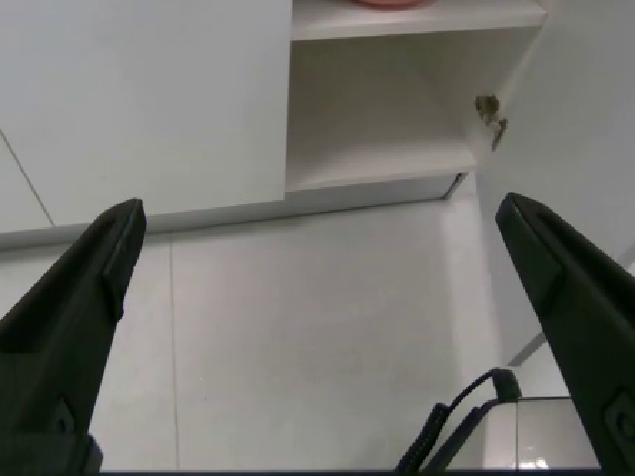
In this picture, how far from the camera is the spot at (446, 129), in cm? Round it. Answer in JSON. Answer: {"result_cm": 92}
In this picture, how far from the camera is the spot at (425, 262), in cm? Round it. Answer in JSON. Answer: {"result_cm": 87}
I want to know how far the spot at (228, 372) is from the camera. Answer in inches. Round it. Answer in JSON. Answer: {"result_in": 28}
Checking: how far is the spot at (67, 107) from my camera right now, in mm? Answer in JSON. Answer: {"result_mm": 569}
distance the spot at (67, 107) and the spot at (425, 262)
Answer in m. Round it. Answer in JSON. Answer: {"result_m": 0.63}
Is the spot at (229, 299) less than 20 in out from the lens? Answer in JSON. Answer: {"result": false}
